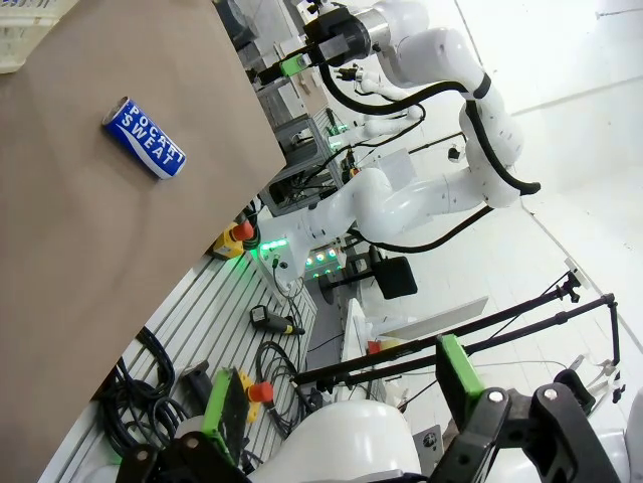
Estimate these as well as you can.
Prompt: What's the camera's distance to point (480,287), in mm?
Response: ~3681 mm

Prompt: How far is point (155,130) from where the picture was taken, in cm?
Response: ~44 cm

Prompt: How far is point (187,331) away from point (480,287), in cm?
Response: ~359 cm

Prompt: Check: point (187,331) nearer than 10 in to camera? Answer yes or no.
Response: no

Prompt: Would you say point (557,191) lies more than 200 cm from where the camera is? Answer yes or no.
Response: yes

